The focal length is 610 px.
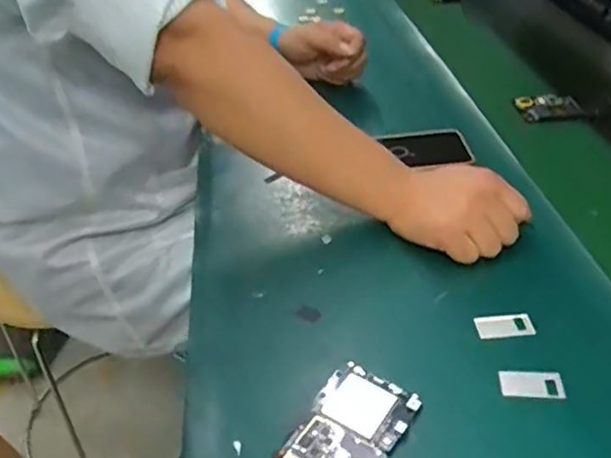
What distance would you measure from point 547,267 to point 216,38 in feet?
1.108

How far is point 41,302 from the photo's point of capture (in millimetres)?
815

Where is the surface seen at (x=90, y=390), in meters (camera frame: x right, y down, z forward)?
(-0.487, 0.366, 1.379)

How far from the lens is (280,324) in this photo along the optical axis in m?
0.504

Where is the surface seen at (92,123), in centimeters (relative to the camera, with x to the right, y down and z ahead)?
(-24.3, -12.0, 69.7)

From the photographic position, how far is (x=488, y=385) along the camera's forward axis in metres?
0.446

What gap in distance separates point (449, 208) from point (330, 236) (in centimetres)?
12.8

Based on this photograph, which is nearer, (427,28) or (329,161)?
(329,161)

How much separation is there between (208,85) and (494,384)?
335mm

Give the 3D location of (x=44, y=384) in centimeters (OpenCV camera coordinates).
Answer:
(-55.3, 33.0, 129.2)

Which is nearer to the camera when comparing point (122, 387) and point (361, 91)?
point (361, 91)

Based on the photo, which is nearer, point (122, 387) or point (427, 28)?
point (427, 28)

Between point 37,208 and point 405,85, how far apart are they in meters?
0.522

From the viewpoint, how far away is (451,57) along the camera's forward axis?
1.233 meters

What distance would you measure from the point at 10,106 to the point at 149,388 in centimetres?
77.9

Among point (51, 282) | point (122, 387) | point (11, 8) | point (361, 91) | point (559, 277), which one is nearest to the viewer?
point (559, 277)

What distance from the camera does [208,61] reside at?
0.509 m

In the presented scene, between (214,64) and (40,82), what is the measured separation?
32.7 centimetres

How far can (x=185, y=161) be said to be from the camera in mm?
767

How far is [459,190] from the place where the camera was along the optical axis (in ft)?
1.774

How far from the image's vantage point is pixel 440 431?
417mm

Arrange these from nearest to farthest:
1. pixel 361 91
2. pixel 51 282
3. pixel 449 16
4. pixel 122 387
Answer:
pixel 51 282 → pixel 361 91 → pixel 449 16 → pixel 122 387

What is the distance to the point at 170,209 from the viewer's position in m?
0.805
